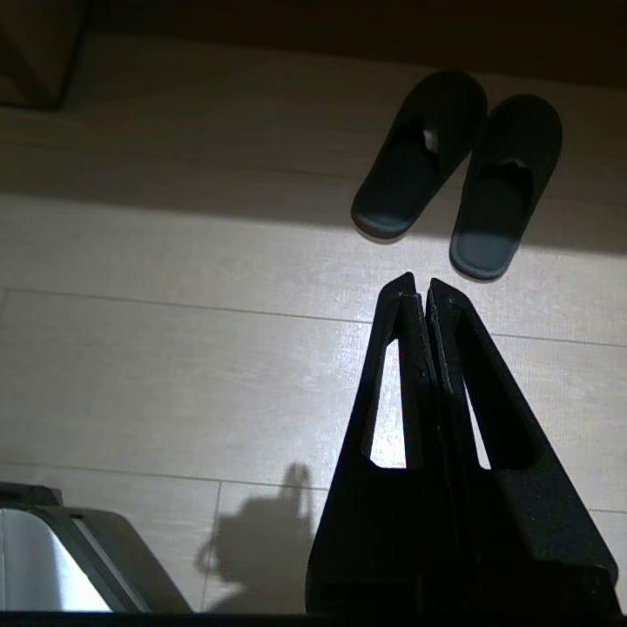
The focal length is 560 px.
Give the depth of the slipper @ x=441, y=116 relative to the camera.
About 28.5 in.

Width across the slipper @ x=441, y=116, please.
About 3.8 in.

